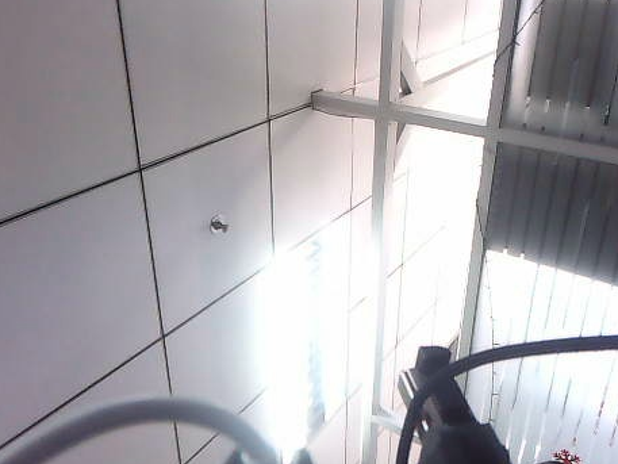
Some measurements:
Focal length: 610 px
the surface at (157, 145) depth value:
169.0 centimeters
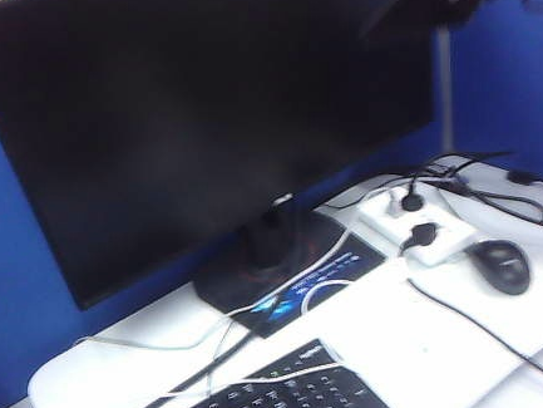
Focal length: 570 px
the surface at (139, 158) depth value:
64.9 centimeters
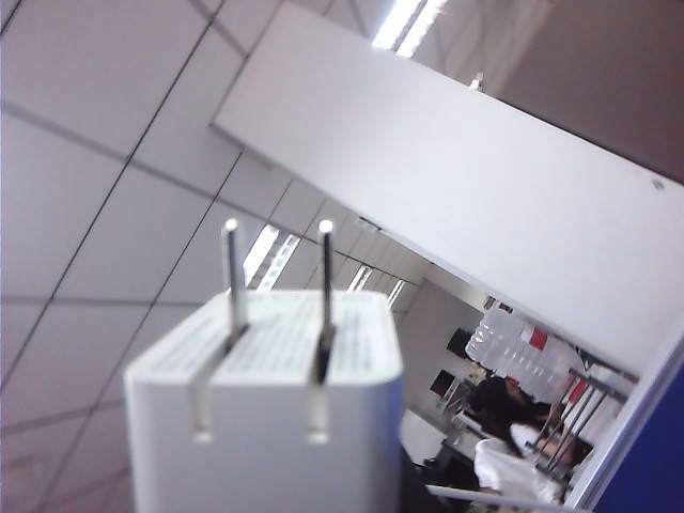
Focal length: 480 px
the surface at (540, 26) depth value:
184.3 centimeters
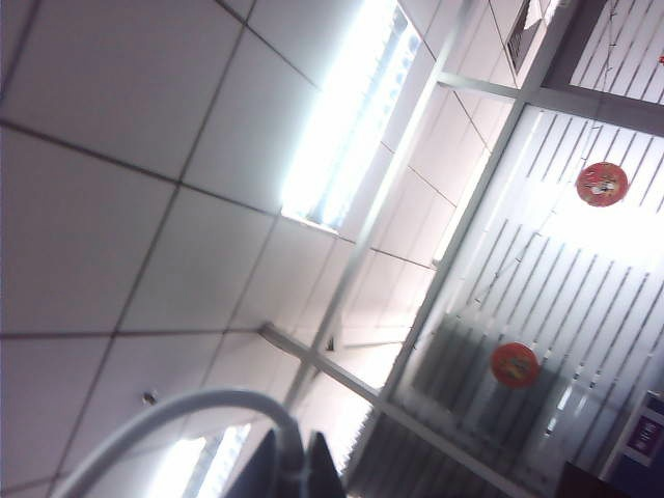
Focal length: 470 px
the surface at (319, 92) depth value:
192.9 centimeters
